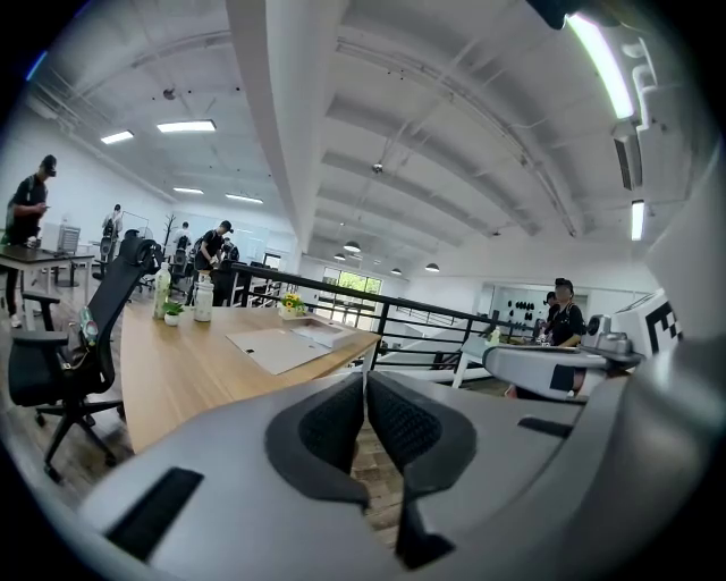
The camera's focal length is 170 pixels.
What's the depth to the spot at (271, 153)? Answer: 1.31 meters
What's the depth to the spot at (396, 218)? Answer: 5.31 meters
What's the depth to the spot at (479, 255)? Answer: 5.25 meters
What's the depth to the spot at (420, 260)? Answer: 6.71 meters
What's the depth to the spot at (376, 159)? Answer: 3.14 meters
What's the depth to the spot at (440, 215)? Answer: 4.75 meters
Work out how far the spot at (321, 204) is from the camera's viewpoint. Answer: 5.34 meters
